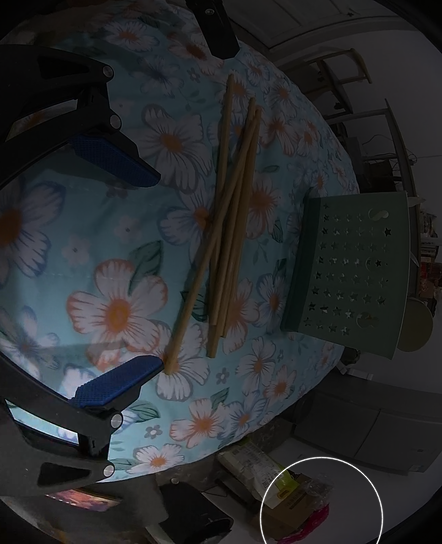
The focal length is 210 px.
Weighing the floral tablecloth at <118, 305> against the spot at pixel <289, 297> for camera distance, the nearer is the floral tablecloth at <118, 305>.
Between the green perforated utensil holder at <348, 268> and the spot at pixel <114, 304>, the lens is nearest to the spot at pixel <114, 304>.
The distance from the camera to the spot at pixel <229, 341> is 18 cm.
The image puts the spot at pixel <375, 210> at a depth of 18 cm.
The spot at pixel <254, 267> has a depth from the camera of 19 cm.
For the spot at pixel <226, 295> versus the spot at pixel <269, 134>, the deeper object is the spot at pixel <269, 134>.
